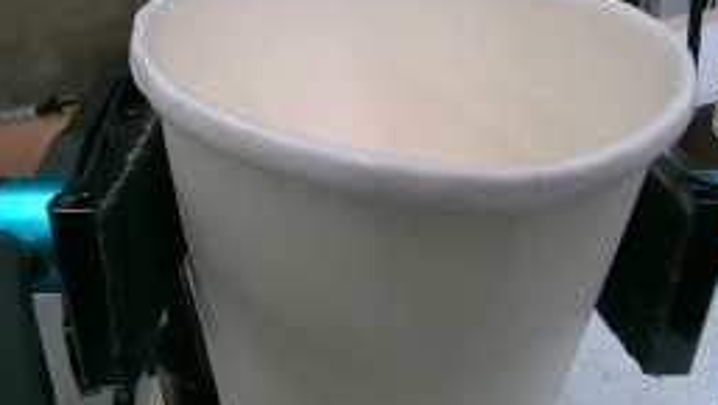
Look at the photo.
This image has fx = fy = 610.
The range from the camera to the point at (649,272) is 0.083 m.
Looking through the camera, the point at (34,6) is about 1.722 m away.
From the point at (504,314) to the point at (515,289) it is 0.004 m.
The estimated depth of the point at (515,289) from the camera is 0.064 m.
The point at (18,40) and the point at (649,272) are 2.052 m apart.
